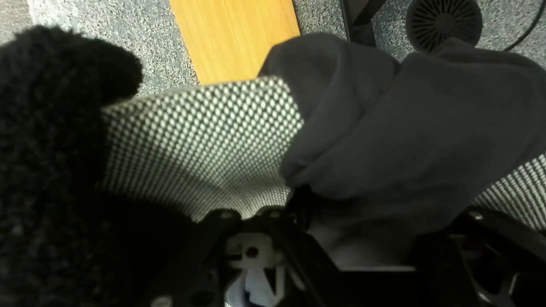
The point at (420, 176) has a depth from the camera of 0.107 metres.
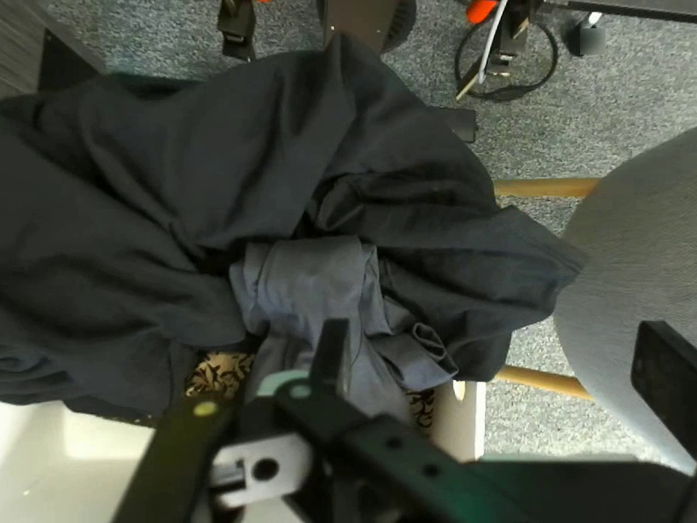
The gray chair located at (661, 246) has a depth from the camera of 0.518 metres.
